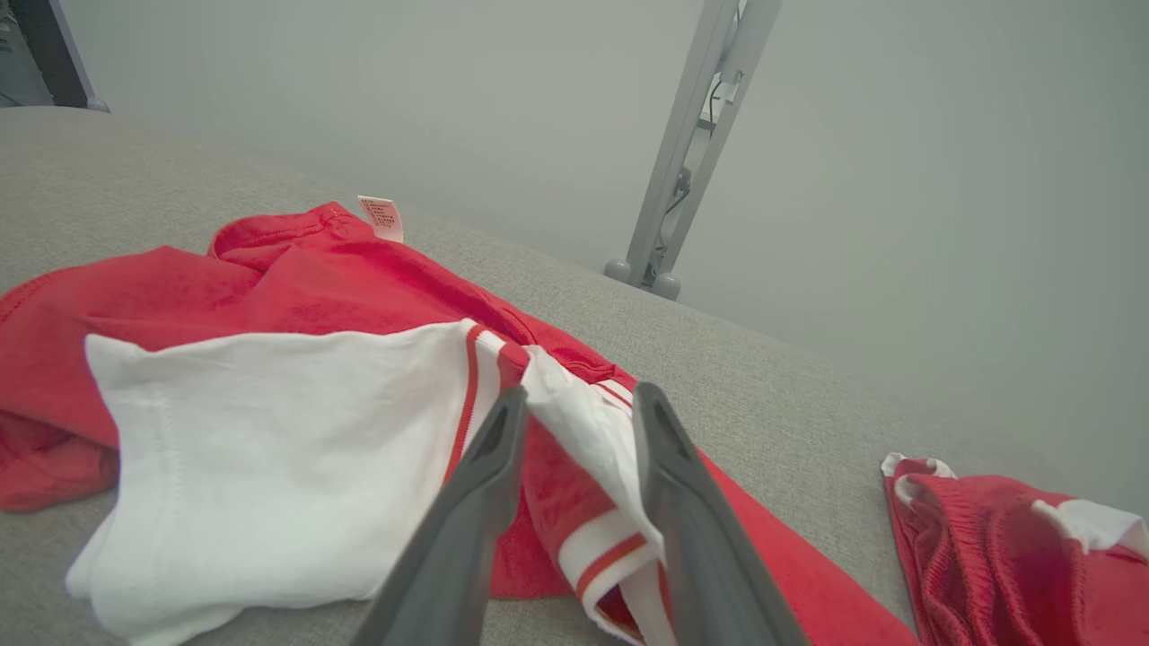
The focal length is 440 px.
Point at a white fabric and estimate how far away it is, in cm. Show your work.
Location: (289, 429)
Edges: (265, 334), (276, 605)
Span in the image = sqrt((276 - 265)**2 + (605 - 334)**2) = 271 px
True span ~ 8.0 cm
Distance = focal length * true span / span in the image = 440 * 8.0 / 271 = 13.0 cm
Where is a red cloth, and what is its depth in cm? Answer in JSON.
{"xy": [297, 272], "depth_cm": 18.4}
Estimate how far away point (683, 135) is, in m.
0.522
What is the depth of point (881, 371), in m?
0.616
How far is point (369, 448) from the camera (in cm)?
14.1
